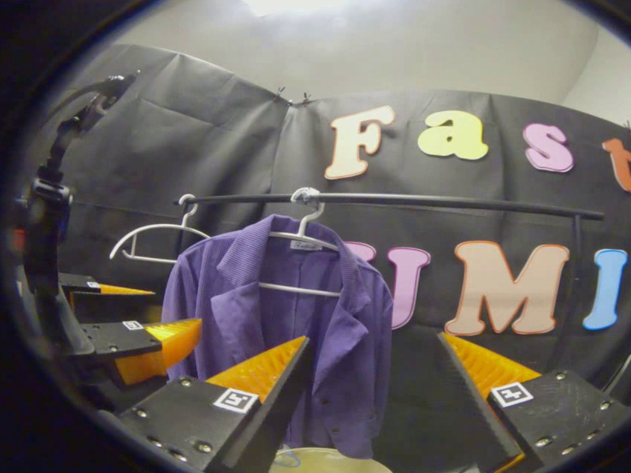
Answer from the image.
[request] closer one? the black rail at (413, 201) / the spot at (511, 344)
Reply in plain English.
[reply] Going with the black rail at (413, 201).
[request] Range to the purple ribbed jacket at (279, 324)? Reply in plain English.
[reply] 36.0 cm.
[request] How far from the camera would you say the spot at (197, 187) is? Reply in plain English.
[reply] I'd estimate 72.2 cm.
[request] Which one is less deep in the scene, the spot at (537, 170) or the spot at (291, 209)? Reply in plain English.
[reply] Pretty sure it's the spot at (537, 170).
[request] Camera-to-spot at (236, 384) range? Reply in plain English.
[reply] Maybe 8.5 cm.
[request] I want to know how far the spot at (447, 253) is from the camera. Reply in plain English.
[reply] The spot at (447, 253) sits about 56.6 cm away.
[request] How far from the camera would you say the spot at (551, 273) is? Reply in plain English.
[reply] Depth: 37.9 cm.
